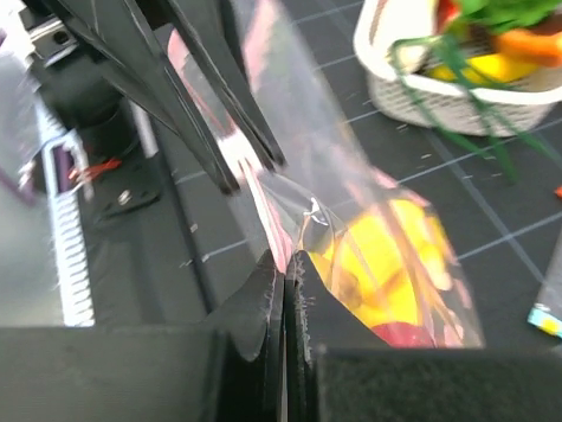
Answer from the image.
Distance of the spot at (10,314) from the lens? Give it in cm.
about 45.0 centimetres
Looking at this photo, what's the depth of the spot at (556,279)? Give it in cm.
about 42.0 centimetres
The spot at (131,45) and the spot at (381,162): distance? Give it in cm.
about 41.7 centimetres
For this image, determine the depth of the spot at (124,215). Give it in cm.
about 50.0 centimetres
